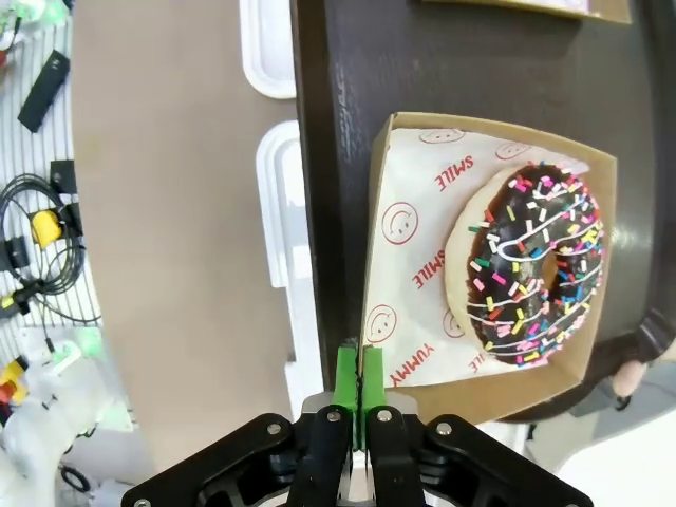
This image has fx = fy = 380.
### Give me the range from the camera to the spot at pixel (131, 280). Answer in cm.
44.4 cm

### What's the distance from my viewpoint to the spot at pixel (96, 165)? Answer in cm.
40.6 cm

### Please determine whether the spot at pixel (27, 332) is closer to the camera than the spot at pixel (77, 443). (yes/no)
yes

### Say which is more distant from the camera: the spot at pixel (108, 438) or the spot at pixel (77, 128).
the spot at pixel (108, 438)

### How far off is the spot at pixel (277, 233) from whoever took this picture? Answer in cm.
41.4 cm

